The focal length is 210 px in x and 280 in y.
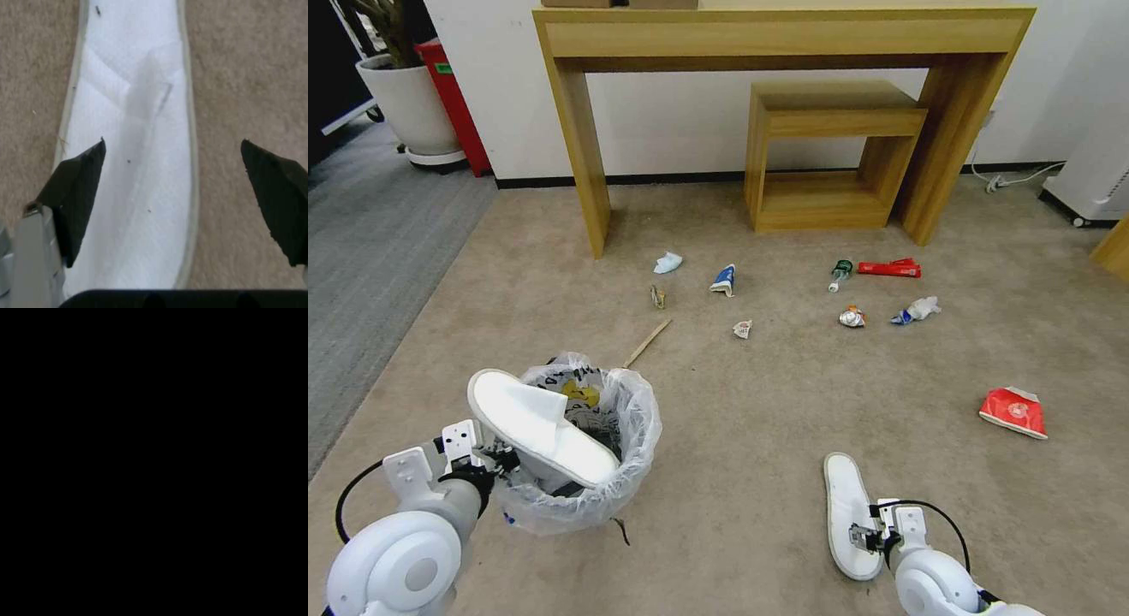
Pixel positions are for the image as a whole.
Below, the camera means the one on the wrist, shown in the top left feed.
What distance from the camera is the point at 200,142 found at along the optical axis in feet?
0.57

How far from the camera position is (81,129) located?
0.533 feet

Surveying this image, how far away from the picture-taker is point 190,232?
0.17 m

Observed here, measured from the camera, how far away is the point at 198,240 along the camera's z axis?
0.17 meters

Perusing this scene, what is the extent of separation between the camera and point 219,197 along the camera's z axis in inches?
6.80

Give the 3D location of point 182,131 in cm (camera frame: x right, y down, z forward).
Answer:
(2.3, -1.4, 16.7)

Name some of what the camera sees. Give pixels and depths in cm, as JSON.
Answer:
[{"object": "floor slipper", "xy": [135, 141], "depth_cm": 16.1}]

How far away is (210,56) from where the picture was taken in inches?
7.18

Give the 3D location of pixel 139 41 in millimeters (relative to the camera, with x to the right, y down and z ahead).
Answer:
(-12, -70, 170)

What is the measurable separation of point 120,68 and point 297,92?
166 millimetres

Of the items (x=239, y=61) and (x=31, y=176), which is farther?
(x=239, y=61)

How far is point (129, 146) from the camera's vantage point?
0.16m

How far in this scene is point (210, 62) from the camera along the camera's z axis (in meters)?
0.18

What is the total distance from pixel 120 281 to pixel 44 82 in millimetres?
131

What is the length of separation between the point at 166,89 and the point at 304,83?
0.451ft

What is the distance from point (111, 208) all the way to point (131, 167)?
0.03 m
